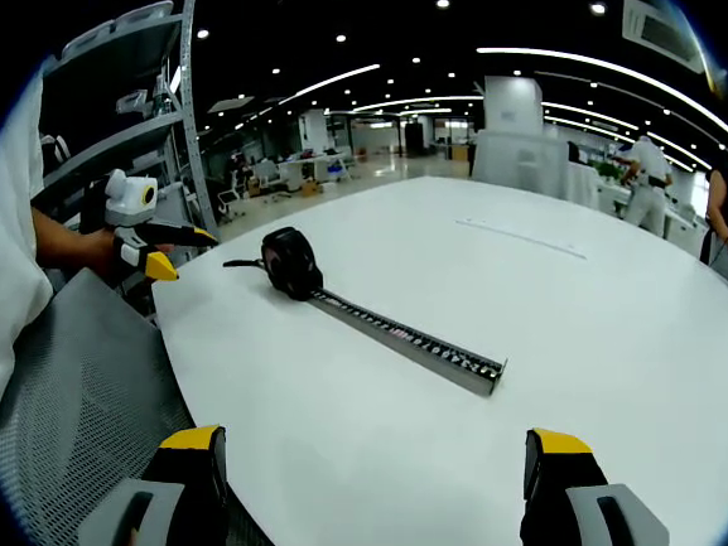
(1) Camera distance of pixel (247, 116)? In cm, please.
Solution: 501.1
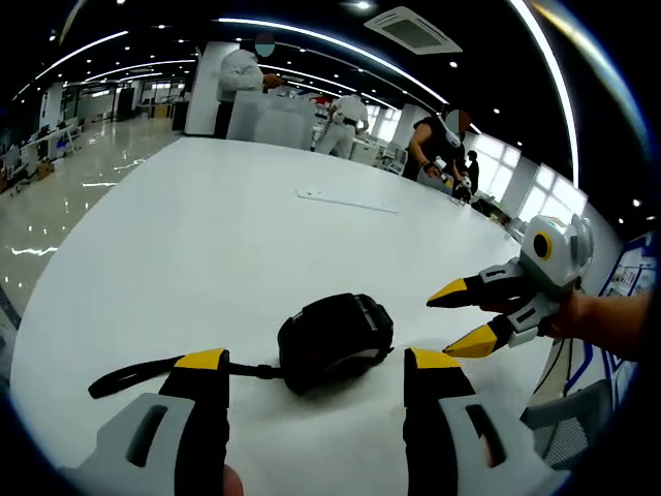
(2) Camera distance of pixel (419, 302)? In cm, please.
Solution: 30.9
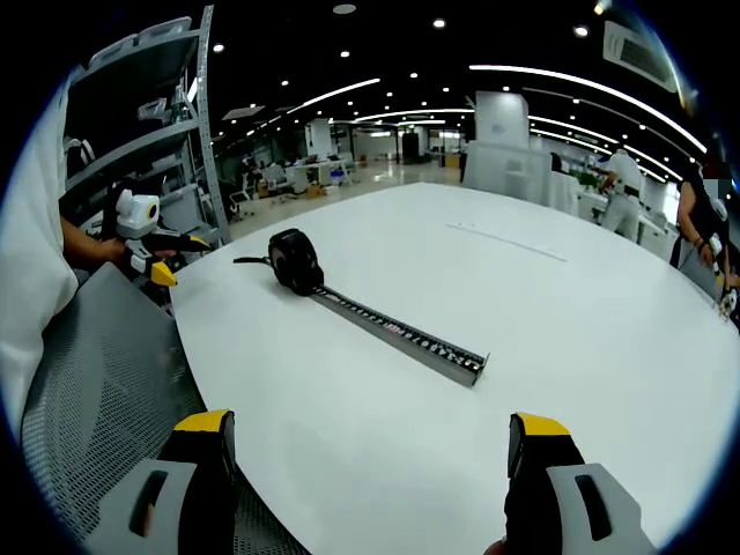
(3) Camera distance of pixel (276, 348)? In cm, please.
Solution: 24.8
